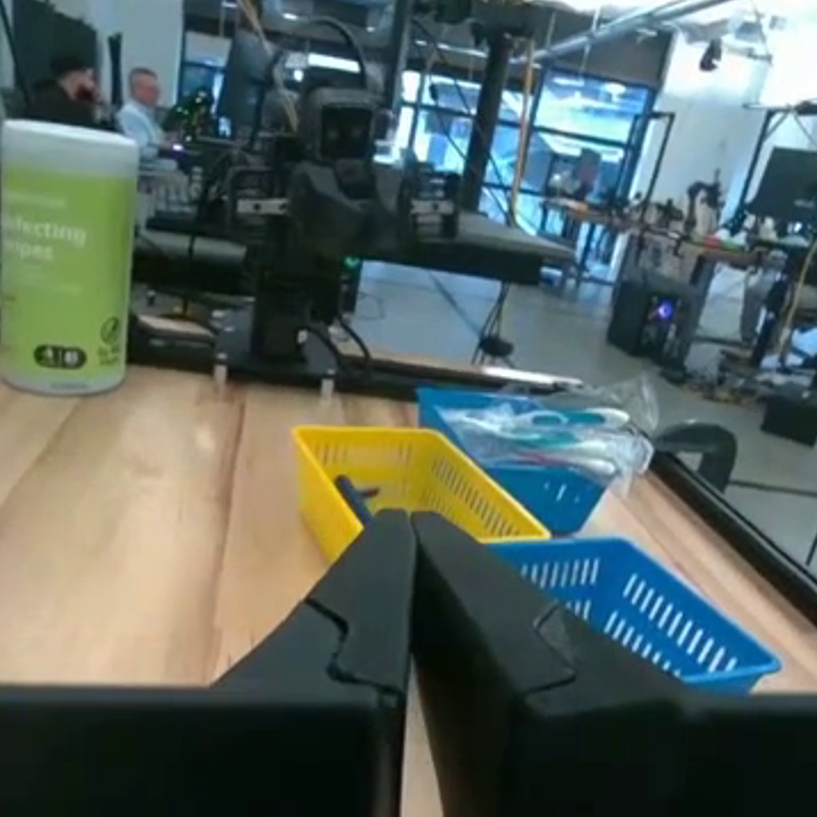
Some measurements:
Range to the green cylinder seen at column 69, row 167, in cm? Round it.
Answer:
56
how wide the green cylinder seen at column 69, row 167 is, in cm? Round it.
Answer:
10
